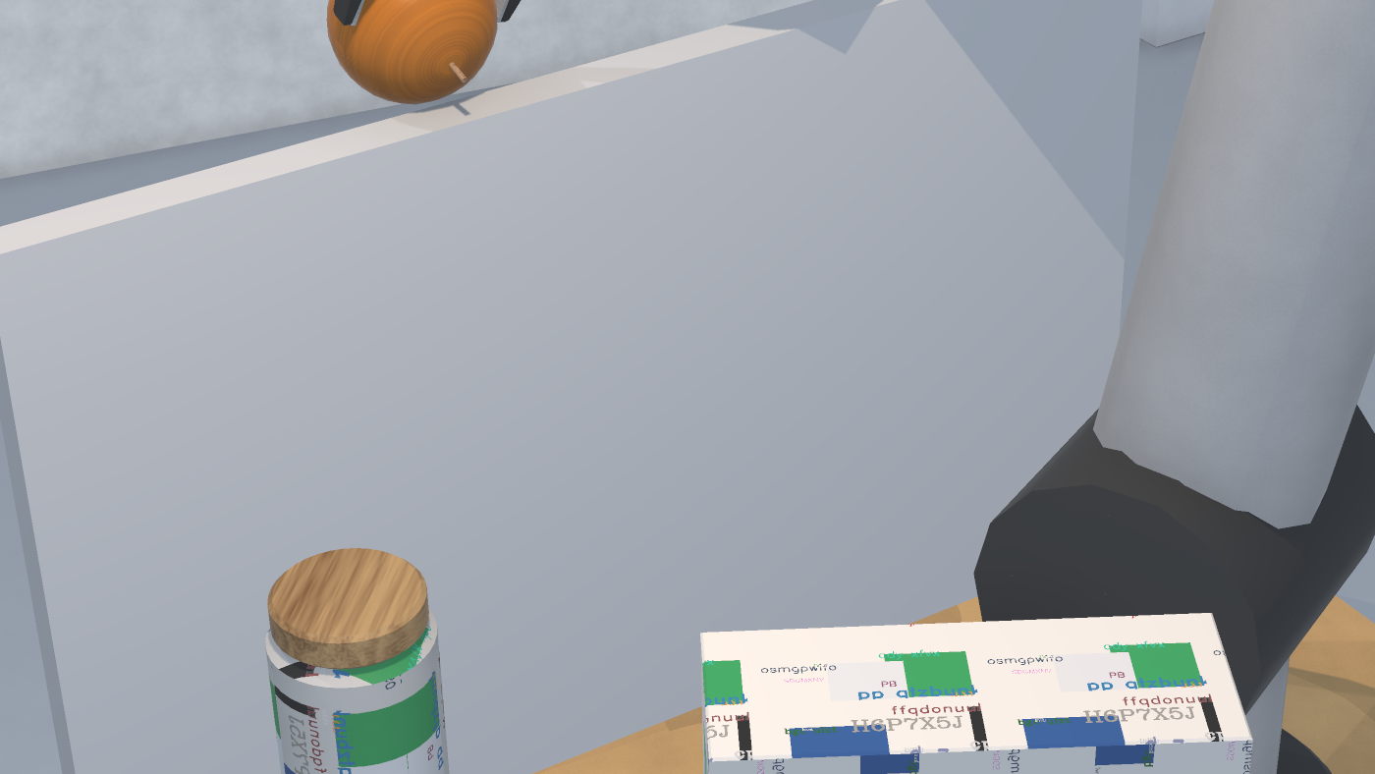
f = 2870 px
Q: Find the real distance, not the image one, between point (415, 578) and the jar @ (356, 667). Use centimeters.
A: 4.3
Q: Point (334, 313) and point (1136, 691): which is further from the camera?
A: point (334, 313)
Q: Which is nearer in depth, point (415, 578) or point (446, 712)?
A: point (415, 578)
